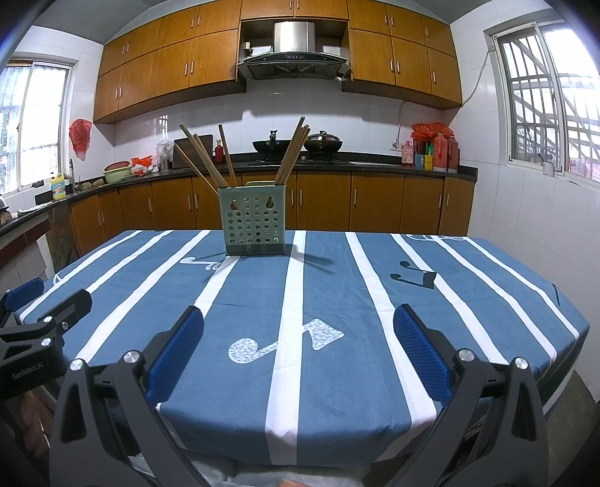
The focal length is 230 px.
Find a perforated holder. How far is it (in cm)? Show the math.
Position in the image: (253, 210)
Edge pixels: (221, 219), (285, 217)
Size in pixels = sqrt((285 - 221)^2 + (219 - 217)^2) = 64 px
Real size ≈ 12.7 cm
Depth = focal length * real size / size in pixels = 230 * 12.7 / 64 = 45.6 cm
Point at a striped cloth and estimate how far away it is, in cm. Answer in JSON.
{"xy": [265, 391], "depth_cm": 18.3}
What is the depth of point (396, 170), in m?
1.494
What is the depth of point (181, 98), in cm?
160.0
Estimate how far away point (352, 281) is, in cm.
37.4
